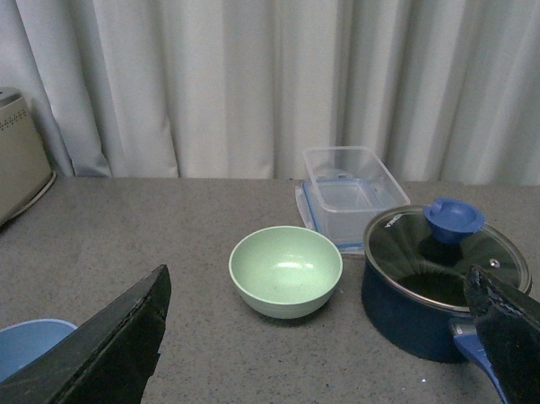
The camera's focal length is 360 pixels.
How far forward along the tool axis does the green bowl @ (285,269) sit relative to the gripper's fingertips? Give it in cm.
Approx. 28.5 centimeters.
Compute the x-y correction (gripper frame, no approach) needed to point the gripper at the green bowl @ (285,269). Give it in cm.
Left by 0.3 centimeters, down by 25.5 centimeters.
